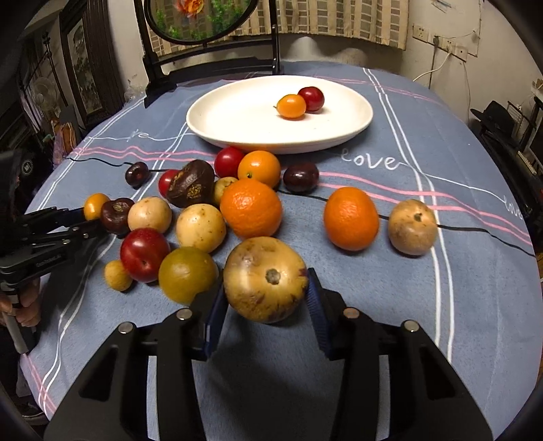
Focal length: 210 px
In the comparison between the surface at (330, 264) and the brown speckled fruit near (265, 278), the closer to the camera is the brown speckled fruit near (265, 278).
In this photo, of the surface at (150, 266) and the surface at (347, 116), the more distant one is the surface at (347, 116).
The white plate near (238, 132) is at a depth of 10 inches.
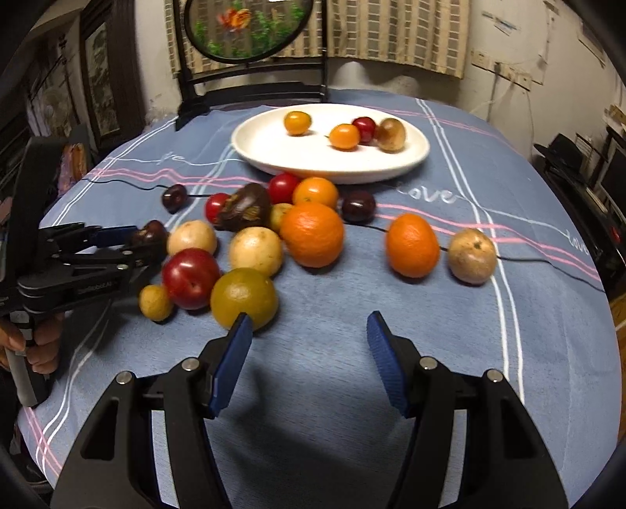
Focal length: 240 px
In the comparison between the brown fruit near (472, 257) and the surface at (103, 223), the closer to the camera is the brown fruit near (472, 257).
In this photo, of the surface at (458, 329) and the surface at (242, 334), the more distant one is the surface at (458, 329).
The green-yellow fruit near (245, 297) is at a depth of 5 inches.
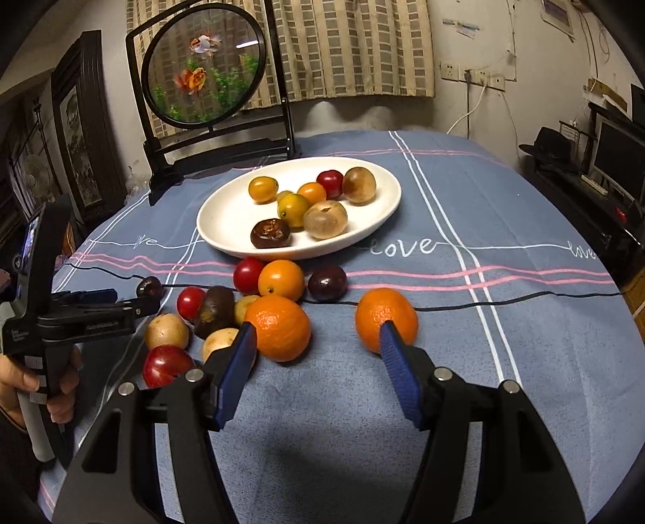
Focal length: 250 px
In the comparison between the surface at (506, 224) and the black stand near (225, 148), the closer to the camera is the surface at (506, 224).
In this photo, of the surface at (323, 367) and the surface at (512, 205), the more distant one is the surface at (512, 205).
The surface at (414, 278) is at a depth of 8 inches.
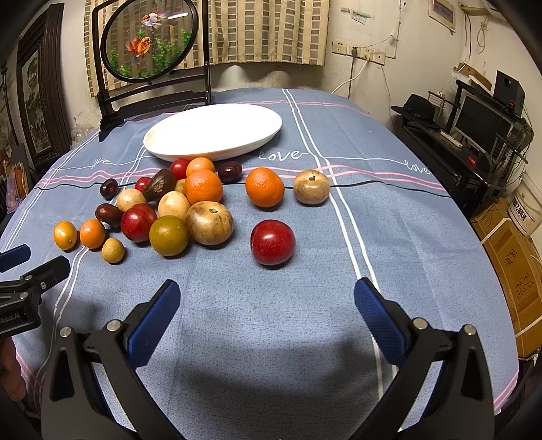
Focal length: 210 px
In the comparison between the brown fruit near (311, 187) and the plate near (213, 130), the closer to the camera is the brown fruit.
In this photo, of the surface at (275, 300) and the surface at (133, 207), the more distant one is the surface at (133, 207).
The surface at (347, 68) is at a depth of 34 inches.
